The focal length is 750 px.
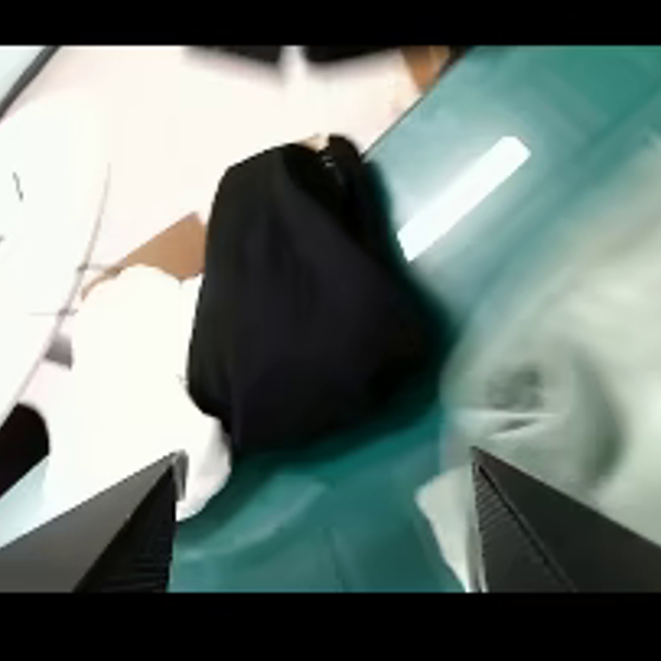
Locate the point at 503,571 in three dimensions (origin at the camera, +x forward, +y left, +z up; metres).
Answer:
(0.146, -0.034, -0.047)

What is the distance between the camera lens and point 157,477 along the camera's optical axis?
0.485 ft

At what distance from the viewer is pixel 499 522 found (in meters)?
0.145

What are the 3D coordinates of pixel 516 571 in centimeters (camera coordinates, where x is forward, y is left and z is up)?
(13.8, -3.4, -4.5)

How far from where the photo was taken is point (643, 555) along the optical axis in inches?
4.44

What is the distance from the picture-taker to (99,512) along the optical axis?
0.425 feet

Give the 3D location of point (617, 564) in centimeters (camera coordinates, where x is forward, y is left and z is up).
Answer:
(10.9, -4.1, -3.4)

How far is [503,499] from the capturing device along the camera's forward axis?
141mm

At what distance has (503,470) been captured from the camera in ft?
0.496

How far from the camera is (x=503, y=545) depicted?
14.5cm

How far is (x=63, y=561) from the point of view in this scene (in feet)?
0.362

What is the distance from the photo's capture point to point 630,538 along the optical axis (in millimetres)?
119
